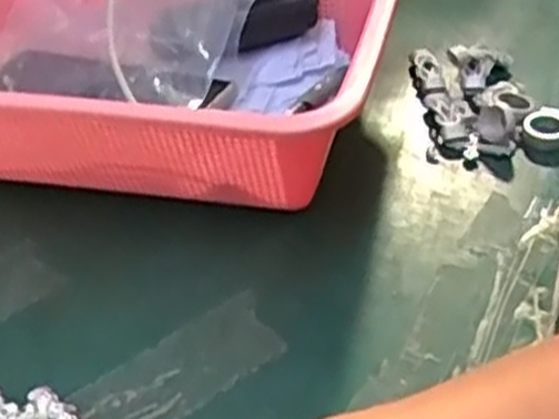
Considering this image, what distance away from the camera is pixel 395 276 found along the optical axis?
0.426 meters

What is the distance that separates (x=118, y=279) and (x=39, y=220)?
69mm

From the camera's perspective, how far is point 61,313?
430mm

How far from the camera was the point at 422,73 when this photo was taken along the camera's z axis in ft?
1.780

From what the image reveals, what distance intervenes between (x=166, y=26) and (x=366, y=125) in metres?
0.137

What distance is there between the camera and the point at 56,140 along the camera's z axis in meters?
0.448

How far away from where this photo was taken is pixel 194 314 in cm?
41.7

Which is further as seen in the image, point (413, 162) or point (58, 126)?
point (413, 162)

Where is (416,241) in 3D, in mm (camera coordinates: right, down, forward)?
(70, 16, 441)

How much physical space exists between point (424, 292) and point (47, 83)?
0.799ft

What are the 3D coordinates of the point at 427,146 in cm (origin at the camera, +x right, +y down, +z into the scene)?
(8.6, -3.6, 49.7)

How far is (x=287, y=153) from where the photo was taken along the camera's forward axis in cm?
41.6

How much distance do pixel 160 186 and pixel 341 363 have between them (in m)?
0.144

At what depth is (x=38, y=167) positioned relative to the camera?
1.558ft

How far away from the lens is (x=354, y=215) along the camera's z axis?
469 mm

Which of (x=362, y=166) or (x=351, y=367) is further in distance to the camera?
(x=362, y=166)

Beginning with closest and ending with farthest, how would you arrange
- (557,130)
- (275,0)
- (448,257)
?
1. (448,257)
2. (557,130)
3. (275,0)

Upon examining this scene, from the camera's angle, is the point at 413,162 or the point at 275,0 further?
the point at 275,0

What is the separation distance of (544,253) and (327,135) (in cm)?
12.4

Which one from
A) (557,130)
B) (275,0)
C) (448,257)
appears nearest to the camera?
(448,257)

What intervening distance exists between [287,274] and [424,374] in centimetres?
8.7

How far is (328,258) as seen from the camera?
1.443 ft

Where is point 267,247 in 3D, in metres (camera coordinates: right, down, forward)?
(-0.006, 0.020, 0.446)
